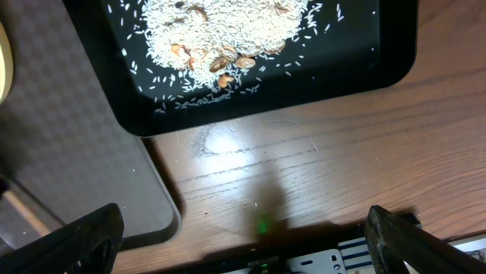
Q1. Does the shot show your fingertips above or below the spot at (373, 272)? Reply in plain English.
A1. In the shot, the fingertips are above the spot at (373, 272).

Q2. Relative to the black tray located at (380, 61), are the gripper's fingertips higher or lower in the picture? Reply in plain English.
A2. In the picture, the gripper's fingertips appear lower than the black tray located at (380, 61).

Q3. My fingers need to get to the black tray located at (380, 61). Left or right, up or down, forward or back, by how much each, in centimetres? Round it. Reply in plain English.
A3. 13 cm right, 4 cm up and 18 cm forward, gripper frame.

